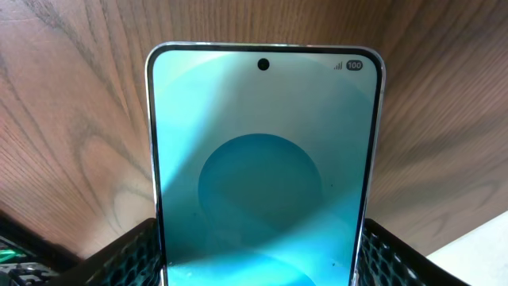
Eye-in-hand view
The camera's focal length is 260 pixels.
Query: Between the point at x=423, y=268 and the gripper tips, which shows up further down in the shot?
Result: the point at x=423, y=268
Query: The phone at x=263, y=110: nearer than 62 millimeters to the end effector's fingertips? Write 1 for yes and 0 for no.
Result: 1
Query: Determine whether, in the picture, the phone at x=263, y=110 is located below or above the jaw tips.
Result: above
